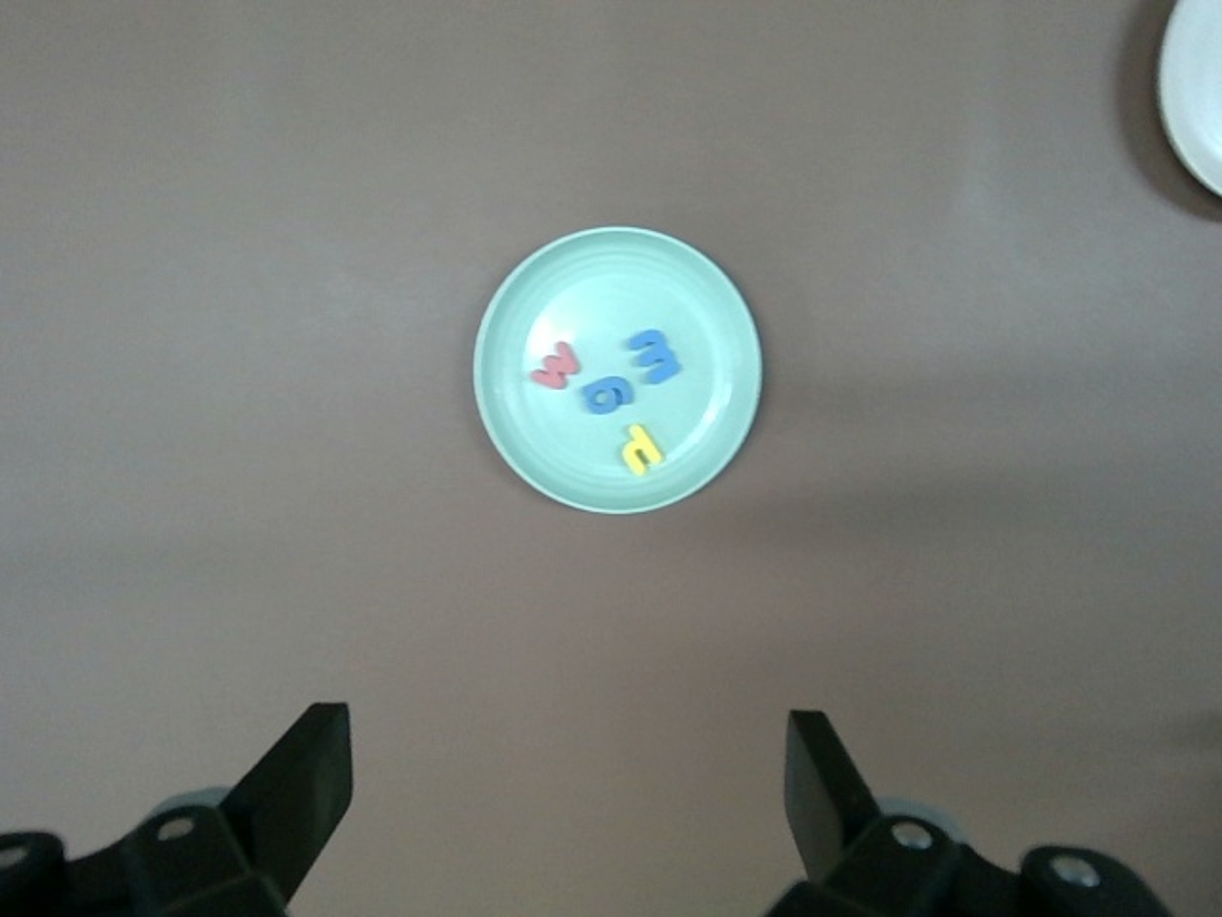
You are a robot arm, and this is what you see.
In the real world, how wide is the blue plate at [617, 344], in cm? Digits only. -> 20.0
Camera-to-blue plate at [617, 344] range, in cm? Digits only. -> 53.6
